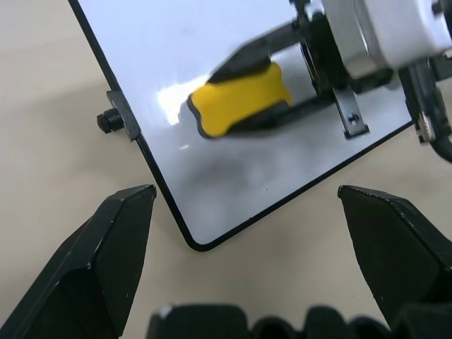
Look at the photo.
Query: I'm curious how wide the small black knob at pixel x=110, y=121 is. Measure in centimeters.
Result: approximately 1.4 centimeters
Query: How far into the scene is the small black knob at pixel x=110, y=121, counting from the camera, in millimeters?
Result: approximately 161 millimeters
